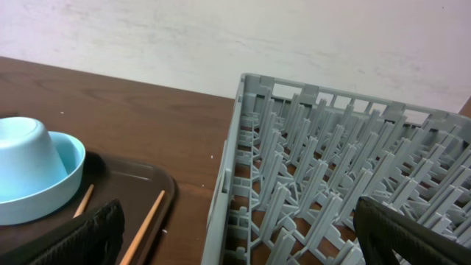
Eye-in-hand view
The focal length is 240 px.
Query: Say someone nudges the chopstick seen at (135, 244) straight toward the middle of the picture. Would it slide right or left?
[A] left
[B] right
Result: B
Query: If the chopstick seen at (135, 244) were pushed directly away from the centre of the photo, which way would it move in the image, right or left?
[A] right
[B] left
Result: B
